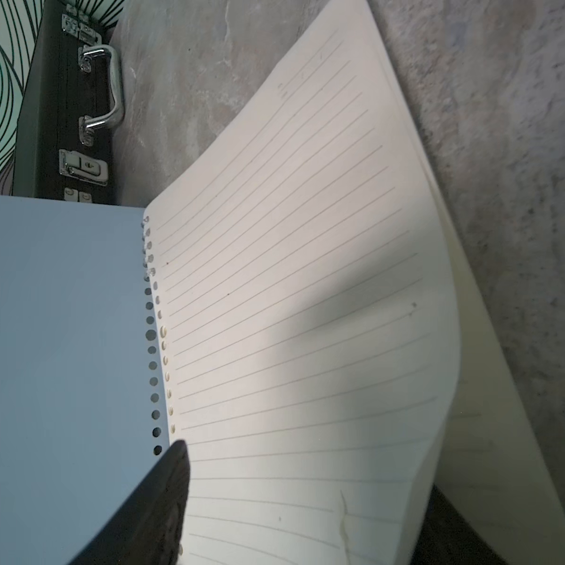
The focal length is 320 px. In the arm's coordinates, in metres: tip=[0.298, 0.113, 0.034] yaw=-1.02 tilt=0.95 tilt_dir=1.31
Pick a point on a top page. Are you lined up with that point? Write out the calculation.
Top page: at (299, 318)
Spot straight below the gripper: (339, 438)
Gap right in the picture ≈ -0.015 m
Gap up in the picture ≈ 0.041 m
Picture right, in the arm's axes = (cos(yaw), sin(yaw)) = (cos(-1.02), sin(-1.02)) = (0.523, -0.852)
Picture up, in the arm's axes = (-sin(yaw), cos(yaw)) = (0.852, 0.523)
Move = gap right · picture right + gap up · picture up = -0.015 · (0.523, -0.852) + 0.041 · (0.852, 0.523) = (0.027, 0.034) m
Target = tip + move = (0.298, 0.113) + (0.027, 0.034) = (0.325, 0.147) m
Distance to move = √(0.027² + 0.034²) = 0.043 m
Lined up (within 0.02 m)? 0.043 ≥ 0.02, so no
